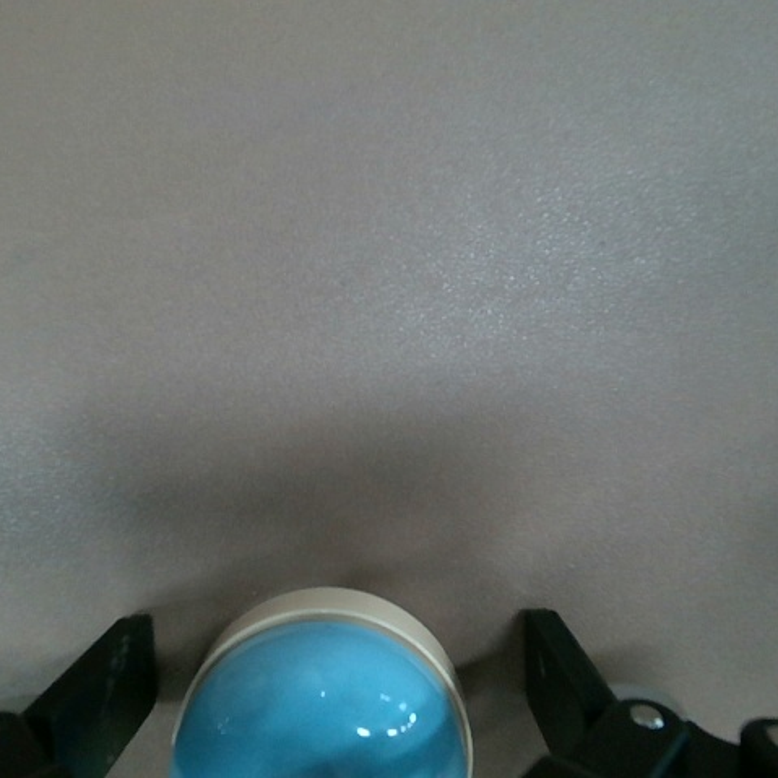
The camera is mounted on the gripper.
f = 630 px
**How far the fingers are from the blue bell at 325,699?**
4.9 centimeters.

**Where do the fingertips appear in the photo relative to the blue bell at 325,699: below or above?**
Above.

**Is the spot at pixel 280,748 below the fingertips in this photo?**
Yes.

